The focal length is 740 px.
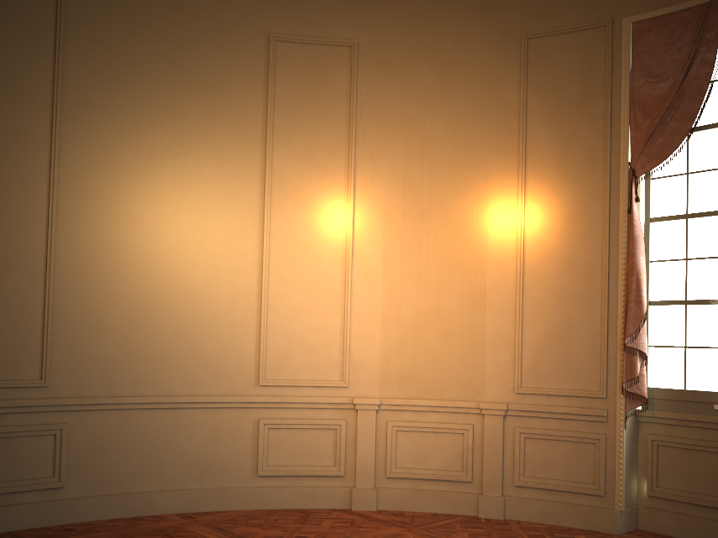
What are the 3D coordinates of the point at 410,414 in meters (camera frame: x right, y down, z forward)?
(0.41, 1.16, 5.88)

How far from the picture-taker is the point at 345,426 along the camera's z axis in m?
5.89

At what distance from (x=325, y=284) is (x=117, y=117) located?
1.98 meters

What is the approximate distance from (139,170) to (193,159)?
1.36 ft

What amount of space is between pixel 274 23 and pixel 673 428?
173 inches

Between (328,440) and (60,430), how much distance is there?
77.2 inches

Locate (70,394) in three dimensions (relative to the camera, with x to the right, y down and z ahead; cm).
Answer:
(-205, 89, 538)

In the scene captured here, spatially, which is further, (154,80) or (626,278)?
(154,80)

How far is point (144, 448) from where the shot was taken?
18.4 feet

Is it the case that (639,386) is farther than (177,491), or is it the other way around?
(177,491)

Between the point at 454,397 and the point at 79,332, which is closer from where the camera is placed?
the point at 79,332

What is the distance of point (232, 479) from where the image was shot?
5792mm

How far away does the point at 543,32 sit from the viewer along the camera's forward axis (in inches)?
229

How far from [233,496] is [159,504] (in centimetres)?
55

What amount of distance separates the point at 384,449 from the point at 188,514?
1567mm

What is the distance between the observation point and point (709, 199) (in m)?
5.16

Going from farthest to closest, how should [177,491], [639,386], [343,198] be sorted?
1. [343,198]
2. [177,491]
3. [639,386]

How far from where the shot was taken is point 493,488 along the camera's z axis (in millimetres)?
5593

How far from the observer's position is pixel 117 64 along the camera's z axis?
5.74m

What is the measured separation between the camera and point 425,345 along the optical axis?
19.4 ft

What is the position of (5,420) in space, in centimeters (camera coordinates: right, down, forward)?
(-238, 103, 512)

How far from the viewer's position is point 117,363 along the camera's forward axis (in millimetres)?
5564

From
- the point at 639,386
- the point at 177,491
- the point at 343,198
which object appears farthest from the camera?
the point at 343,198
